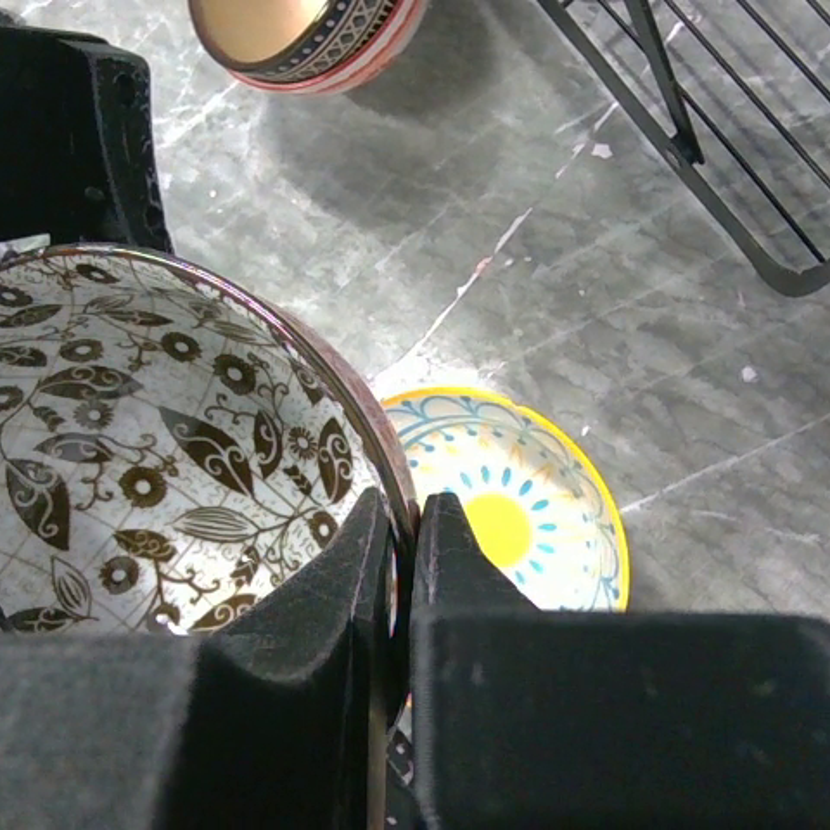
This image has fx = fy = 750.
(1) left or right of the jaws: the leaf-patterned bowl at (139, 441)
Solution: Left
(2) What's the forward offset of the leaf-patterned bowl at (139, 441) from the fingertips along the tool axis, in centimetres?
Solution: 2 centimeters
